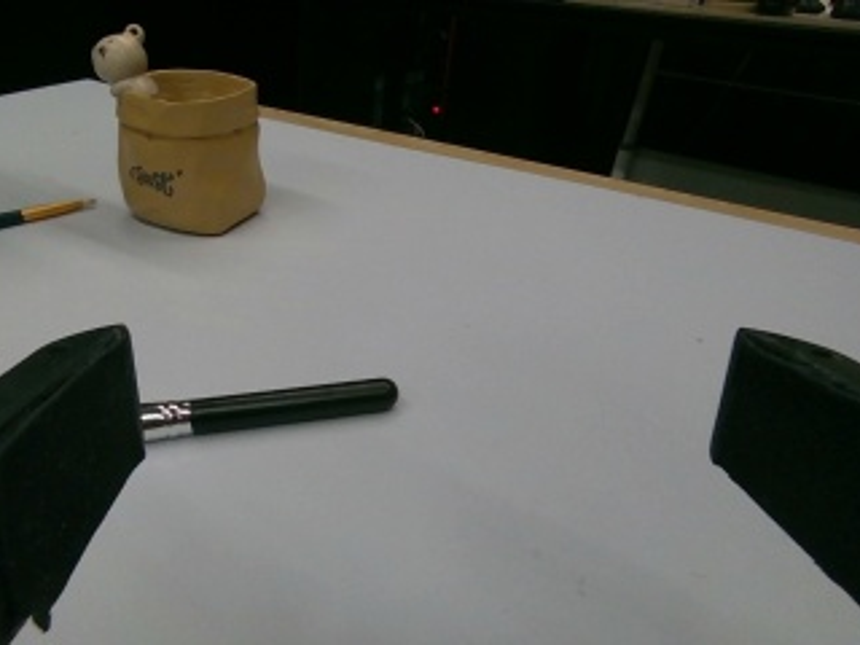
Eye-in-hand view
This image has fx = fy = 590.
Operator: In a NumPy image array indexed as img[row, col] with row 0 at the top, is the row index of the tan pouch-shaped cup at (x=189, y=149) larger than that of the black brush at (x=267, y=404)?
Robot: No.
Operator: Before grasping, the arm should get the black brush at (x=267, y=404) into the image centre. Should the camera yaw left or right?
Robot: Left.
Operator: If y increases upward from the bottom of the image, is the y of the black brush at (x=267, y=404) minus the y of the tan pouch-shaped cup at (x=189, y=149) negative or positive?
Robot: Negative.
